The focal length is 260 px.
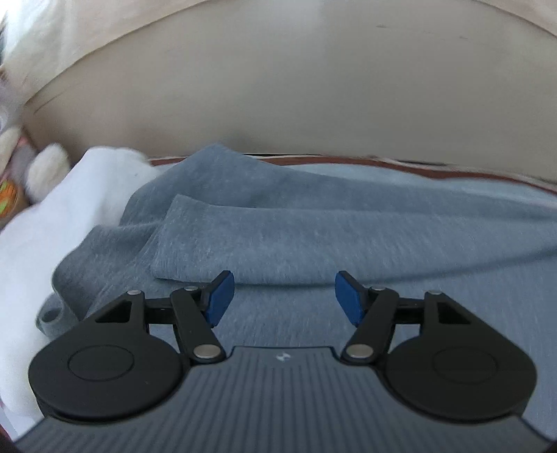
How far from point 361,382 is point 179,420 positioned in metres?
0.043

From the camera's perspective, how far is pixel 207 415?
0.045 m

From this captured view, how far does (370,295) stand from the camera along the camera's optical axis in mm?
101

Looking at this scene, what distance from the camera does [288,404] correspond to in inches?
1.91

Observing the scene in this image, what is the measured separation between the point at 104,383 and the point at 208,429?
3.1cm

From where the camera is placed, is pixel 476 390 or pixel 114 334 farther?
pixel 114 334

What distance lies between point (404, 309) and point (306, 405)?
0.058 meters

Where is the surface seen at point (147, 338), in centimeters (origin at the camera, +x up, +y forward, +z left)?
(-3.2, 6.7, 4.1)

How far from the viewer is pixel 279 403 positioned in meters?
0.049

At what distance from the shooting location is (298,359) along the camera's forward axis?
62 mm

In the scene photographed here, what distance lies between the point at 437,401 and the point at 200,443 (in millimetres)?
52

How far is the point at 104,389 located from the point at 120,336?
0.074ft

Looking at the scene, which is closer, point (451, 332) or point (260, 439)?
point (260, 439)

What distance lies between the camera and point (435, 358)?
0.053 metres

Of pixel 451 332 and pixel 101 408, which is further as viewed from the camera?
pixel 451 332

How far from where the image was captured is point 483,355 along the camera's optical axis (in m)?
0.052

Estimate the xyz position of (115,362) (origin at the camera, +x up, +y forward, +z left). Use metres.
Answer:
(-0.036, 0.054, 0.046)

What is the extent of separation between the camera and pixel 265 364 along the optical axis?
6.1cm

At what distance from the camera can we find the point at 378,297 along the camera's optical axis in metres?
0.094

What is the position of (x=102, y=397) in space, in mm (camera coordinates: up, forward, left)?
(-40, 41, 44)
